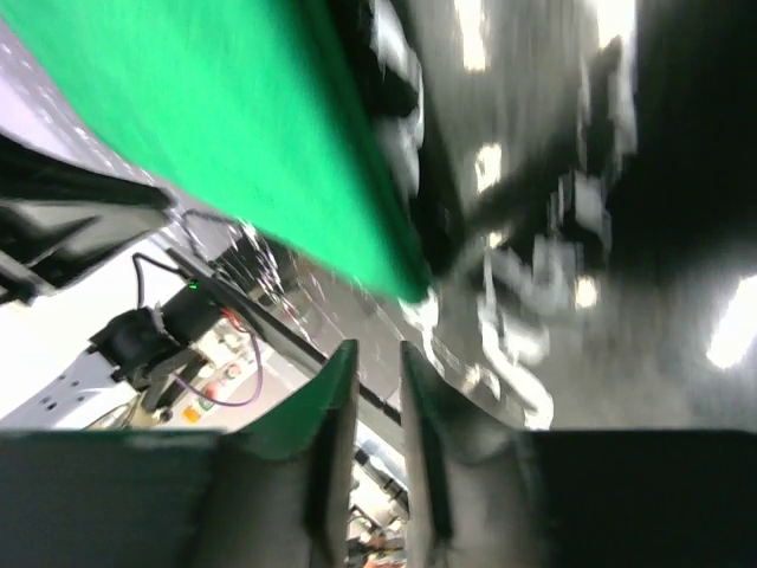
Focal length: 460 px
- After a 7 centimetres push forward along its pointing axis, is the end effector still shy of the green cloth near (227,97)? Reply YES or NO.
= NO
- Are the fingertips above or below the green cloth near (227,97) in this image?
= below
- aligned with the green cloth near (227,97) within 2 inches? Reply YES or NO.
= NO
